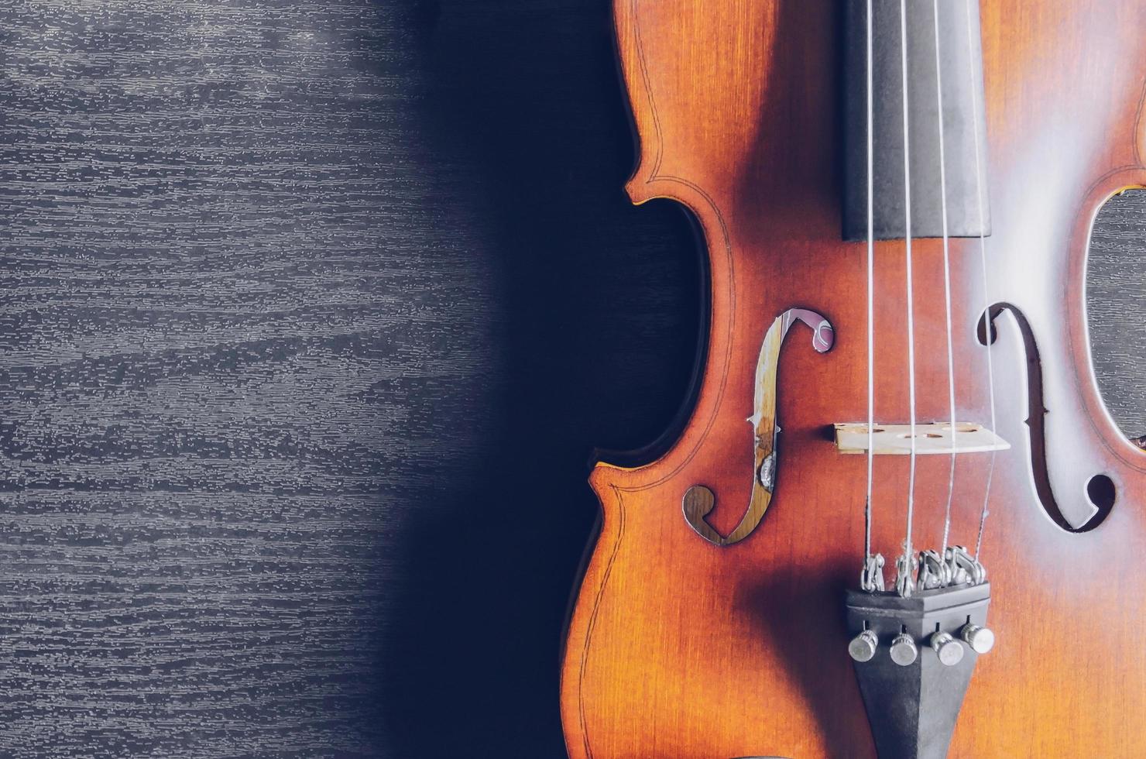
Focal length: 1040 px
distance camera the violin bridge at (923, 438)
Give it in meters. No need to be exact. 0.30 m
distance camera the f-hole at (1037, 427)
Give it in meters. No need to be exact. 0.30 m
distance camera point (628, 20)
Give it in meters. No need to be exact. 0.30 m
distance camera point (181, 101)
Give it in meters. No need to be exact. 0.37 m
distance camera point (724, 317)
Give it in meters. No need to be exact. 0.30 m
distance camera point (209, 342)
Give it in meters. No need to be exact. 0.37 m
